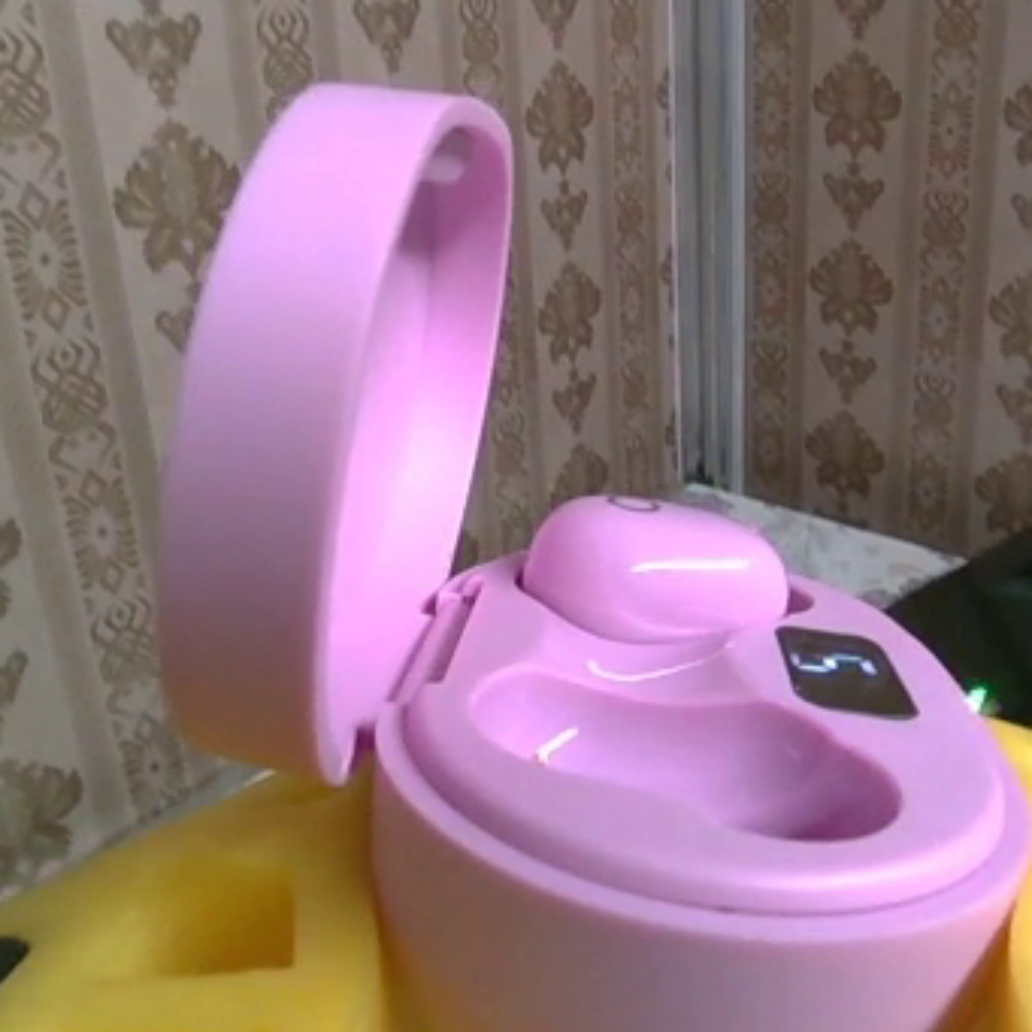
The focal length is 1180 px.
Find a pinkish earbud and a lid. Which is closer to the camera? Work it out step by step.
Pinkish earbud: at (640, 573), depth ≈ 8.7 cm
Lid: at (349, 304), depth ≈ 5.2 cm
Comparison: 5.2 < 8.7
Closer to the camera: lid
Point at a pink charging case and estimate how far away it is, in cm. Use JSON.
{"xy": [706, 833], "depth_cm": 5.7}
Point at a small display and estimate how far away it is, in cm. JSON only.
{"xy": [842, 673], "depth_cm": 8.1}
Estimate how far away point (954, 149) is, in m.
0.797
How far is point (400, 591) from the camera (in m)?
0.087
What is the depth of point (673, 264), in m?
0.919
